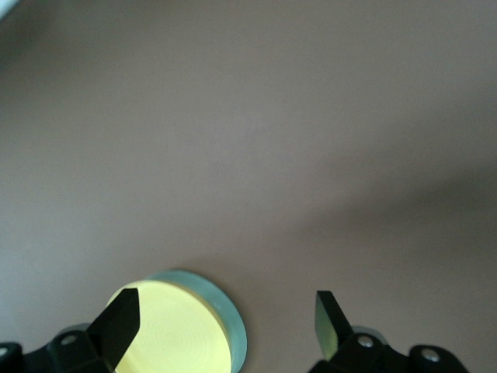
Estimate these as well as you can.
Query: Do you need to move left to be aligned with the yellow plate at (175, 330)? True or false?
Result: True.
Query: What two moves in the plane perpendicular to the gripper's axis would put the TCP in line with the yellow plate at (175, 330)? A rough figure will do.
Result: 8 centimetres to the left / 14 centimetres down.
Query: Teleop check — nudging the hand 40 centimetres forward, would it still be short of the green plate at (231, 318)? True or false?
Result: False.
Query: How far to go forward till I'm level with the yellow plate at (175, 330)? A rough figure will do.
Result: 19 centimetres.
